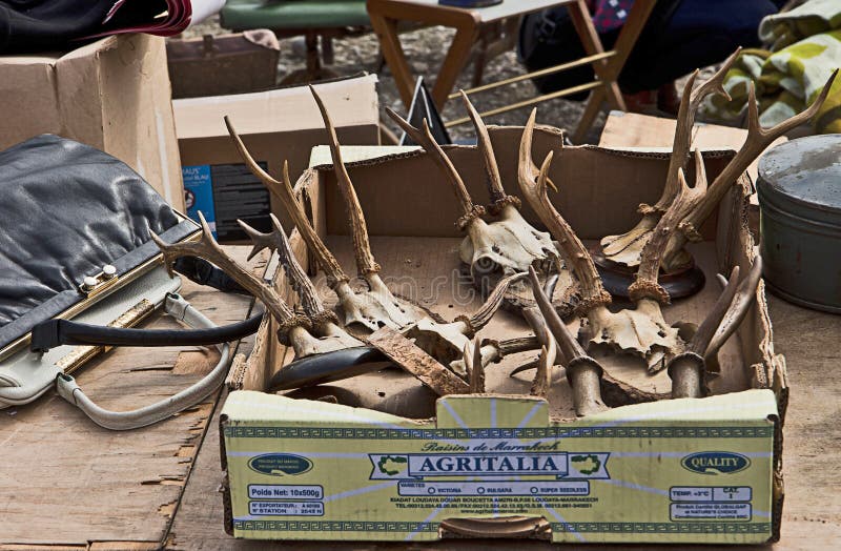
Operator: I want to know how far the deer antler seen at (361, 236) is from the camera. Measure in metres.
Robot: ~1.368 m
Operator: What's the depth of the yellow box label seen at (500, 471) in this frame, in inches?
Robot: ~41.5 in
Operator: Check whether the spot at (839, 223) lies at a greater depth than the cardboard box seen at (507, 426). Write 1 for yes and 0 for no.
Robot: 1
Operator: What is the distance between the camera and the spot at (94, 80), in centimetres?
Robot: ~145.7 cm
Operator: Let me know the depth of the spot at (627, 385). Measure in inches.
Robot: ~47.0 in
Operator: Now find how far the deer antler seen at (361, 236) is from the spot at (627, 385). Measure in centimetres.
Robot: ~30.1 cm
